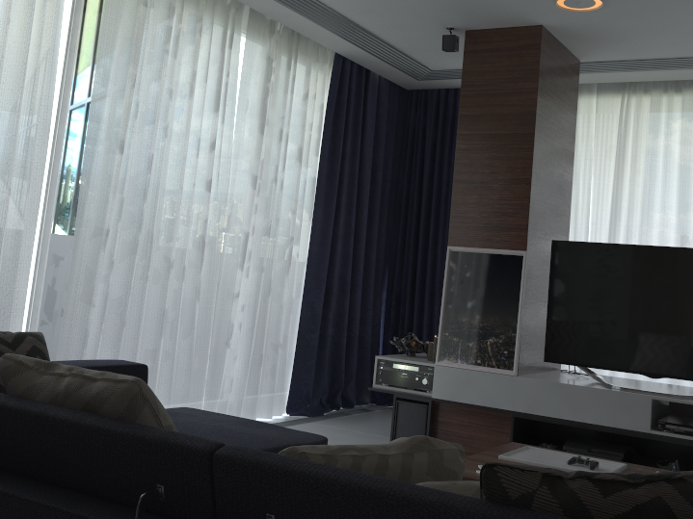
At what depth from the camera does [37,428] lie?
196 cm

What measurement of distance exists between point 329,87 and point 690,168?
8.59ft

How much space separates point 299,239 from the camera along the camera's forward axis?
5852 millimetres

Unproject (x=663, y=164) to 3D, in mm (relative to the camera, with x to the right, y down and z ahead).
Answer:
(2258, -675, 5936)

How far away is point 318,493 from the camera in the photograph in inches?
61.8

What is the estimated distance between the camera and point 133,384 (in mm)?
1910

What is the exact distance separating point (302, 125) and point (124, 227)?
164cm

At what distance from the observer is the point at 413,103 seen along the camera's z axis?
6.88 m

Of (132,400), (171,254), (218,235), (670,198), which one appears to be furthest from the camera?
(670,198)

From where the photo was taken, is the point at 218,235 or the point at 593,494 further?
the point at 218,235

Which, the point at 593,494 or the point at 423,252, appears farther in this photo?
the point at 423,252

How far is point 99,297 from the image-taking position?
14.5 feet

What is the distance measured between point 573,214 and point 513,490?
199 inches

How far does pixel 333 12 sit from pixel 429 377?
227cm

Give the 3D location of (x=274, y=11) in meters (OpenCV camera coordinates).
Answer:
(-0.45, -1.53, 5.16)

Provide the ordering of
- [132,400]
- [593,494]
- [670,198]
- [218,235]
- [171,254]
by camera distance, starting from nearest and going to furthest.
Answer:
[593,494]
[132,400]
[171,254]
[218,235]
[670,198]

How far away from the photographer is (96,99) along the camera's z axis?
14.0 ft

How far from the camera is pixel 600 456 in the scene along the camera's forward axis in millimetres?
4540

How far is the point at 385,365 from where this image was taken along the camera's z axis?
530 cm

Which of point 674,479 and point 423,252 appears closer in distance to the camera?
point 674,479

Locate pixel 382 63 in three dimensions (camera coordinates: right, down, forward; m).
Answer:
(0.26, -1.44, 6.15)

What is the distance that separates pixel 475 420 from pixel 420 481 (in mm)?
3303

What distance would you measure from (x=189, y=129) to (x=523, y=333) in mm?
2223
